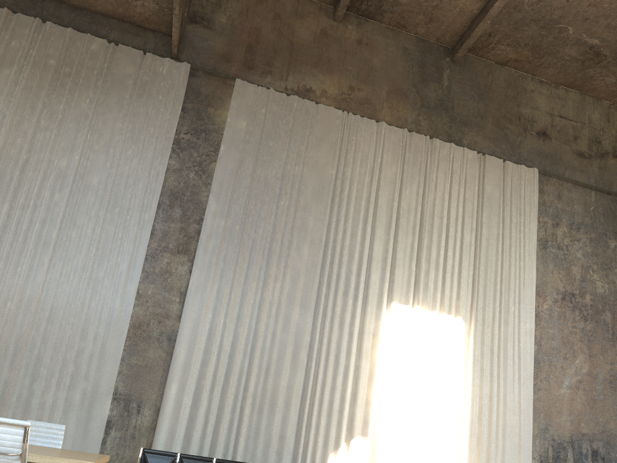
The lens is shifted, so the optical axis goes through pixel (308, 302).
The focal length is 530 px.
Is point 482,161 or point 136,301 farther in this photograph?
point 482,161

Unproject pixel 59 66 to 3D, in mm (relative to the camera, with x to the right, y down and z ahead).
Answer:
(-4960, -4718, 10542)

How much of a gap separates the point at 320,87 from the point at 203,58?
2671mm

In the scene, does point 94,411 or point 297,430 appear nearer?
point 94,411

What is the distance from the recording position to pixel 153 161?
10600mm

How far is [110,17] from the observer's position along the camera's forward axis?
1126cm

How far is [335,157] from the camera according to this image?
38.4 feet

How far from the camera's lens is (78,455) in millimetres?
5256

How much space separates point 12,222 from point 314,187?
590cm

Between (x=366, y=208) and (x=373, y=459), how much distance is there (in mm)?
5299

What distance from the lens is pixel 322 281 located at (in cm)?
1091

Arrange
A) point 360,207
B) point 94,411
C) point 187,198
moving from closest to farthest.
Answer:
point 94,411, point 187,198, point 360,207

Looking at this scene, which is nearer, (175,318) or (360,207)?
(175,318)

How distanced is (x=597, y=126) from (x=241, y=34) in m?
9.73

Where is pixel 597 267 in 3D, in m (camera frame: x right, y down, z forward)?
(7.20, -0.88, 13.20)

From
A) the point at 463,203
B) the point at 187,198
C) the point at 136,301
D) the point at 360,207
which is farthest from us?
the point at 463,203

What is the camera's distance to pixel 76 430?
29.9 ft

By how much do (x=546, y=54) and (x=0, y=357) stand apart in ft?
46.1

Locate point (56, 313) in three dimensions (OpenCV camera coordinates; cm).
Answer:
(-447, 19, 942)

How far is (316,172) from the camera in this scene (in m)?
11.5

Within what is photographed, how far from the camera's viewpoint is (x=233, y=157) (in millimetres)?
11074

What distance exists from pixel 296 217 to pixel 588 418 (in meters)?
8.04

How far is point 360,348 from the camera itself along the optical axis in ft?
35.5
